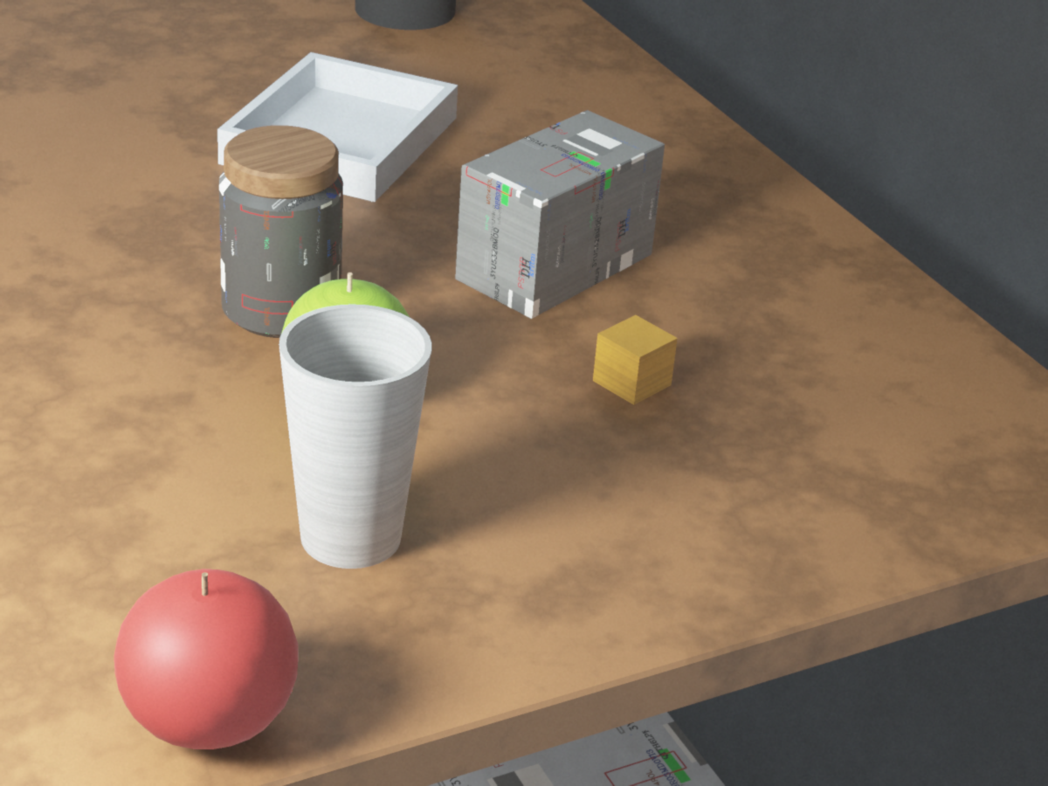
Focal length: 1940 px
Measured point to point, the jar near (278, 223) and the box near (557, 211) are 15.9 centimeters apart.
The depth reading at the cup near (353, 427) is 85.8 centimeters.
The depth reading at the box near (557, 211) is 108.3 centimeters.
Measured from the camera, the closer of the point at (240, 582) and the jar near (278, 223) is the point at (240, 582).
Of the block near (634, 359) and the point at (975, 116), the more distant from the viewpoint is the point at (975, 116).
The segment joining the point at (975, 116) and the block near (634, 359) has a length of 34.9 centimeters.
